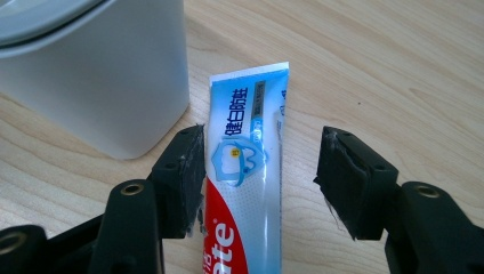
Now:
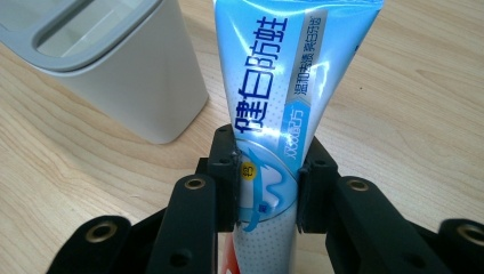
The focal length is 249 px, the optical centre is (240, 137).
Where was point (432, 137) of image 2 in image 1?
[427, 160]
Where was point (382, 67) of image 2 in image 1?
[379, 83]
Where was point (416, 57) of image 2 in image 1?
[408, 75]
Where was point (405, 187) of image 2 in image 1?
hidden
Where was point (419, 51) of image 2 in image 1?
[411, 70]
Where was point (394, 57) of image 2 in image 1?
[389, 73]
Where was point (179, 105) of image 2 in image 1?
[158, 112]
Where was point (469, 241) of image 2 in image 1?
on the gripper
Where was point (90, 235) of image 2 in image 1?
on the gripper
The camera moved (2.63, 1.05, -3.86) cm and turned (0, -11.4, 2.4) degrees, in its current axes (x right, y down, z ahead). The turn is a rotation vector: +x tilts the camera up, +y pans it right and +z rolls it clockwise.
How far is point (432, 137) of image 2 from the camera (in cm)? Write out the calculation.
In image 1: (427, 160)
Lens distortion: small
Corrected for the turn = (427, 160) rotated by (0, 11.4, -2.4) degrees = (521, 154)
Shift in x = 521 − 432 = 89 px
Pixels from centre = 521 − 240 = 281 px
Depth = (focal length × move right − pixels from centre × move ahead) ÷ shift = (249 × 2.63 − 281 × (-3.86)) ÷ 89 = (654.87 − (-1084.66)) ÷ 89 = 1739.53 ÷ 89 = 19.5 cm
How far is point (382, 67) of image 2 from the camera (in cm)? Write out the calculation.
In image 1: (379, 83)
Lens distortion: small
Corrected for the turn = (379, 83) rotated by (0, 11.4, -2.4) degrees = (450, 67)
Shift in x = 450 − 382 = 68 px
Pixels from centre = 450 − 240 = 210 px
Depth = (focal length × move right − pixels from centre × move ahead) ÷ shift = (249 × 2.63 − 210 × (-3.86)) ÷ 68 = (654.87 − (-810.6)) ÷ 68 = 1465.47 ÷ 68 = 21.6 cm
